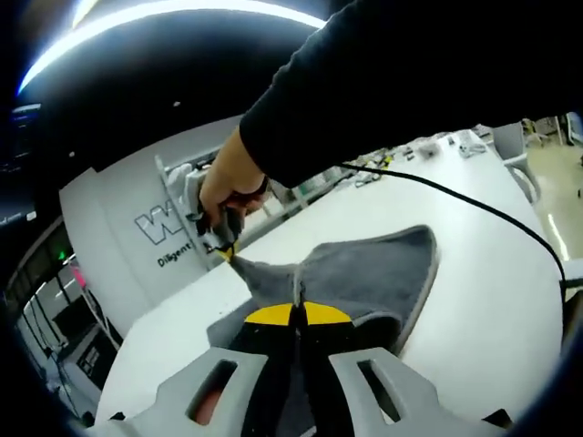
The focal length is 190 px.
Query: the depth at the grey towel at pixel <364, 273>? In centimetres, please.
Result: 29.8 centimetres
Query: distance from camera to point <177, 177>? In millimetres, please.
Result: 251 millimetres
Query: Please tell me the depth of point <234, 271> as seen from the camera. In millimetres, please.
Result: 709 millimetres
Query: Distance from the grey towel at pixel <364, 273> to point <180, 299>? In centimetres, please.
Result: 74.6 centimetres
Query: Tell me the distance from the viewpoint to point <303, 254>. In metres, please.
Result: 0.538 metres
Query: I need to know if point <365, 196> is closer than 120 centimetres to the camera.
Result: yep
